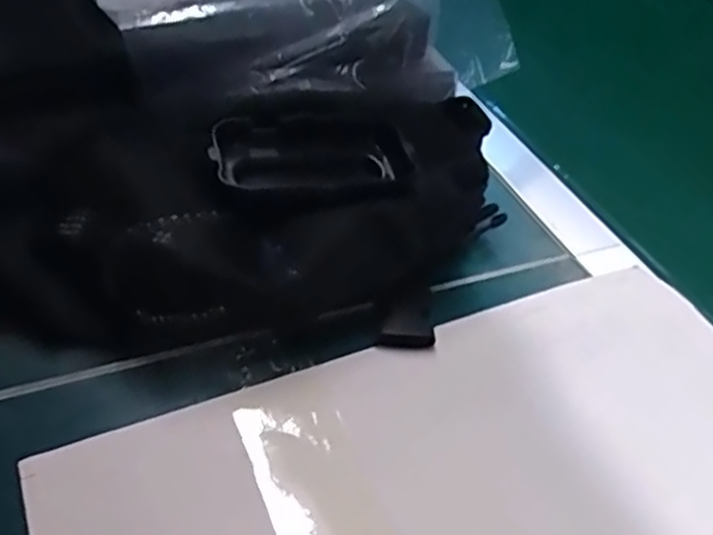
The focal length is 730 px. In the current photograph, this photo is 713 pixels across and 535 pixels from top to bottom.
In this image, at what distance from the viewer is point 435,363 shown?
37.1 cm

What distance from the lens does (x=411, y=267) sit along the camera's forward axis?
0.41 meters

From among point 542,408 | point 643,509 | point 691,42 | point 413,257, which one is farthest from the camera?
point 691,42

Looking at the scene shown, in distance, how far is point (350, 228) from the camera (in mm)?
390

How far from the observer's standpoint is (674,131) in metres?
1.08

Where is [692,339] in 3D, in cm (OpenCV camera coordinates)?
(18.6, 4.0, 39.8)

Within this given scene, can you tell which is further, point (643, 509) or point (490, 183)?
point (490, 183)

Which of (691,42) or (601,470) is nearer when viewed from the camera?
(601,470)

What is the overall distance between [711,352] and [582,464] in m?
0.11

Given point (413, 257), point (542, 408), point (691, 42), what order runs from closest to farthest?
point (542, 408) < point (413, 257) < point (691, 42)

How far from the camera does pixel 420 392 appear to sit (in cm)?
35.8

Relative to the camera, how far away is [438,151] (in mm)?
433

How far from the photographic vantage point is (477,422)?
35.2 centimetres

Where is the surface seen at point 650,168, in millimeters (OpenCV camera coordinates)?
(468, -157, 1138)

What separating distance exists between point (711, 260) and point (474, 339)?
2.745 feet

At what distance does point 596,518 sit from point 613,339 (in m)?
0.10

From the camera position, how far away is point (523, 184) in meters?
0.49

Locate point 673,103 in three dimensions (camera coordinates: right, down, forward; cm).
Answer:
(48.2, -24.9, 108.0)

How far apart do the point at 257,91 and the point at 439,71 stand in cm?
13.3

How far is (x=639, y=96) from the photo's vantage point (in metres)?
1.12

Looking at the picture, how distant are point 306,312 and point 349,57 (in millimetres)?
164

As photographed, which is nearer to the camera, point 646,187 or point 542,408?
point 542,408

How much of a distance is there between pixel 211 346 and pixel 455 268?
148mm
